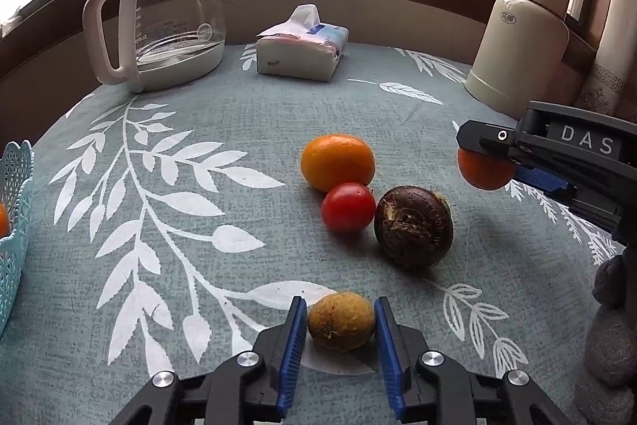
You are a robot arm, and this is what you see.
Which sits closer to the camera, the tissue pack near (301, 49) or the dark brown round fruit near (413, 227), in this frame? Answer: The dark brown round fruit
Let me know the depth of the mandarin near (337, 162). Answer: 15.8 centimetres
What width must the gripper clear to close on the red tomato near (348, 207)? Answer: 2.9 centimetres
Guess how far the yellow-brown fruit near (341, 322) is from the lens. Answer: 10.7 centimetres
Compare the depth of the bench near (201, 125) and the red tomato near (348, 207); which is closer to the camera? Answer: The red tomato
